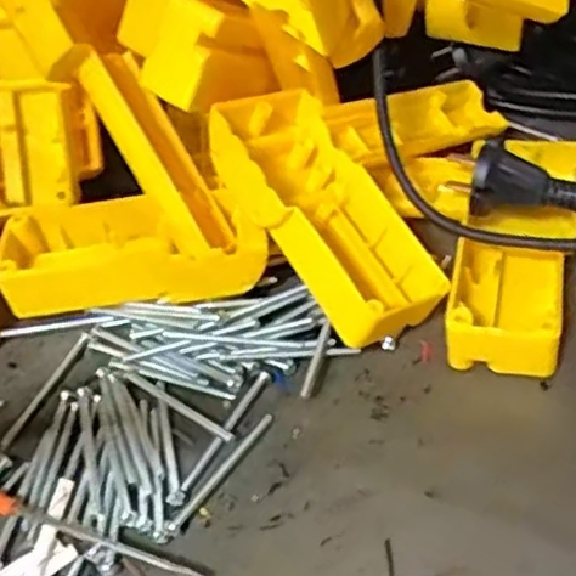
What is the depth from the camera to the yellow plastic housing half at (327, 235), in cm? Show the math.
Edge pixels: (234, 100), (404, 331)
Real size across the line of sight ≈ 11.8 cm
Size in pixels = √((404 - 234)² + (331 - 100)²) = 287 px
Focal length ≈ 820 px
Distance = focal length × real size / size in pixels = 820 × 11.8 / 287 = 33.7 cm
